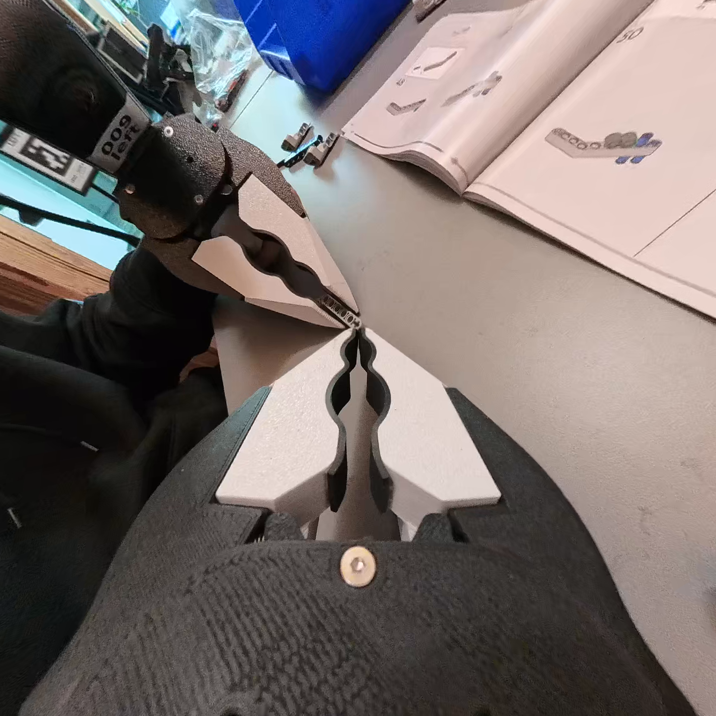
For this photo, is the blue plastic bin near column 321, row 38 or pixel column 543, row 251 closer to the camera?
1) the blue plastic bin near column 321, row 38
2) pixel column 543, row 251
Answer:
2
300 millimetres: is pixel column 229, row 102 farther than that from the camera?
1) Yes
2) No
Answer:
1
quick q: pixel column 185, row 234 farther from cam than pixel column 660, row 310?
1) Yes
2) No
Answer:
1
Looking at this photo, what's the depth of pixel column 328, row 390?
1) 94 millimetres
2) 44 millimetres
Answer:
1
